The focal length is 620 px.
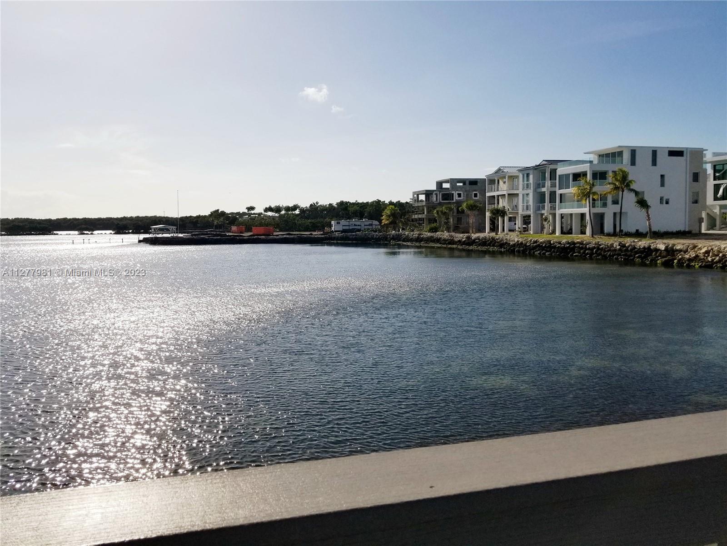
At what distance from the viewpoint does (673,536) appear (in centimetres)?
344

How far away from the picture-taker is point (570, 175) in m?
74.4

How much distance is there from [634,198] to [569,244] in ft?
34.9

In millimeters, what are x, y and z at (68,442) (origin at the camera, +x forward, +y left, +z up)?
(10367, 4908, -2815)

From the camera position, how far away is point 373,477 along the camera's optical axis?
327 centimetres

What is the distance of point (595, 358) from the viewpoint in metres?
16.3

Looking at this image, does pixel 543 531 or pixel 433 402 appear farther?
pixel 433 402

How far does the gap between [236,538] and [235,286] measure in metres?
38.3

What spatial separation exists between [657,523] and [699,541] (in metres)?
0.32

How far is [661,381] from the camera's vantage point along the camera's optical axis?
1373 cm

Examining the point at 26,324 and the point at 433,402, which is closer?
the point at 433,402

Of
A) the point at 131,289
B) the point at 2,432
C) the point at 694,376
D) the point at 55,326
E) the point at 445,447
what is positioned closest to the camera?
the point at 445,447

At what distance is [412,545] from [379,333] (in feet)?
57.8

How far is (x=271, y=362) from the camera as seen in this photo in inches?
637

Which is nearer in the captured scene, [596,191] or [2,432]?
[2,432]

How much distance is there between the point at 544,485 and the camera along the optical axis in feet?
10.4

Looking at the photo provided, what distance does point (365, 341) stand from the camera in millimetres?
19266

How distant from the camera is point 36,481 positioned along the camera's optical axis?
8.76m

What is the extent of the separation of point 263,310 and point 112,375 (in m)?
12.2

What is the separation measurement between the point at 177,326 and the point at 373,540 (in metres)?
21.4

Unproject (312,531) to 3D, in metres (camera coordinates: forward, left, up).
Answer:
(2.87, 0.24, -1.19)

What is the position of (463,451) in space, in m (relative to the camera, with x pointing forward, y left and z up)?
(3.71, -0.60, -1.06)

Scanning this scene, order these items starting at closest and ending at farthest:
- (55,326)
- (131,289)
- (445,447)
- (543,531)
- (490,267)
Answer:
(543,531) < (445,447) < (55,326) < (131,289) < (490,267)
